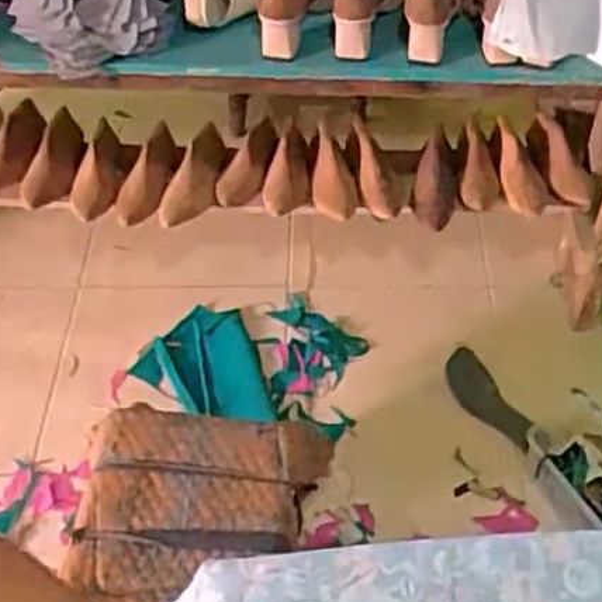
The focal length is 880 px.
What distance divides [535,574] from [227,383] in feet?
3.52

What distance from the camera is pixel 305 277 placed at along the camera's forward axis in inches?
69.94

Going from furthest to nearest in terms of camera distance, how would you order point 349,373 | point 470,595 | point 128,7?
1. point 349,373
2. point 128,7
3. point 470,595

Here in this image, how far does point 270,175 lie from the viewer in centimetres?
160.1

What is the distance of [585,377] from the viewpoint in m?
1.56

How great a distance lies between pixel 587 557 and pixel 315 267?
1.21 m

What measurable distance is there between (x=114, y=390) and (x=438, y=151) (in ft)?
2.41

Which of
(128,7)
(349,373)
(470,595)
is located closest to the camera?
(470,595)

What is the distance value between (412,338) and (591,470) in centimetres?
41.4

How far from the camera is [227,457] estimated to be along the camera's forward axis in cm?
122.8

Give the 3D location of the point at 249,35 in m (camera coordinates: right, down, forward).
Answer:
(-0.071, -0.382, 1.247)

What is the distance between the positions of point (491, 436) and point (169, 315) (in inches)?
25.85

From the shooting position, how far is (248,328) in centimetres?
171.8

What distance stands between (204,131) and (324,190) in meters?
0.28

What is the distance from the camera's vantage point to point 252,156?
1646 mm

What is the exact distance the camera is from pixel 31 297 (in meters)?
1.83

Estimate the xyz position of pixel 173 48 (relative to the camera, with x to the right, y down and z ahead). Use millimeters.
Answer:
(-172, -349, 1207)

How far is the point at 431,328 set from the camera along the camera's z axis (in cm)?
168.2

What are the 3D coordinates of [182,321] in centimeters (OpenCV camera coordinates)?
(-22.1, 3.5, 172.3)

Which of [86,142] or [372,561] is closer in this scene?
[372,561]

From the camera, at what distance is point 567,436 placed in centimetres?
147.0

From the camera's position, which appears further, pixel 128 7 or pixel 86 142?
pixel 86 142
